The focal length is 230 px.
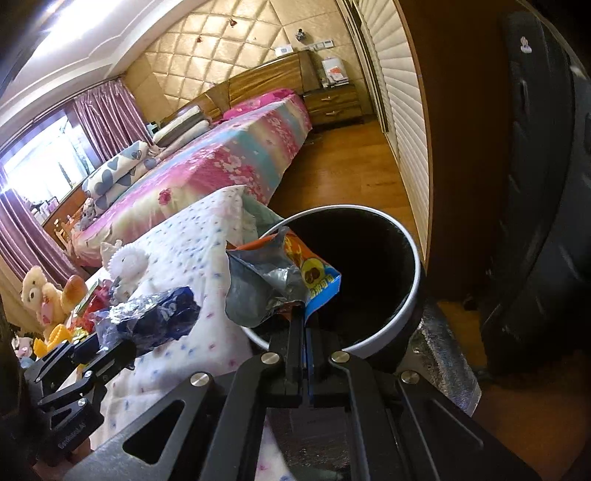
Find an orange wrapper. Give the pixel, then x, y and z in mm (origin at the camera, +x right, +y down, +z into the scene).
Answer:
[284, 278], at (-8, 11, 112)

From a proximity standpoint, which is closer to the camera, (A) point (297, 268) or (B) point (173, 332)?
(A) point (297, 268)

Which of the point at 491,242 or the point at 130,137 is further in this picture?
the point at 130,137

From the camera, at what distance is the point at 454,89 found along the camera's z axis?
0.25 m

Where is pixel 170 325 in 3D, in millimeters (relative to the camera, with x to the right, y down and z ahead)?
(-103, 55, 154)

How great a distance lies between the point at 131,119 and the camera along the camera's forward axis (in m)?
2.01

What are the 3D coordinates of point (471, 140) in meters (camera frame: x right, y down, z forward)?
(0.320, -0.214, 0.299)

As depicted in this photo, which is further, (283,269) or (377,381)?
(283,269)

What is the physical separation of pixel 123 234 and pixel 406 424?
113.4 cm

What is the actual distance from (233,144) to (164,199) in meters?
0.40

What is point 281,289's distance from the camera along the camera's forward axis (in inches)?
4.37

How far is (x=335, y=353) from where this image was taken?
7.9 centimetres

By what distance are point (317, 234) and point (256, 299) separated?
0.19m

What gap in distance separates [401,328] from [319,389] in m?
0.13

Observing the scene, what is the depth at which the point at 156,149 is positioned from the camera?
1.54m

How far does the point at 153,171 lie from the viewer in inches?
47.99

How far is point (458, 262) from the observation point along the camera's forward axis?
47.0 cm

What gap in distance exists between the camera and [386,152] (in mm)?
1331
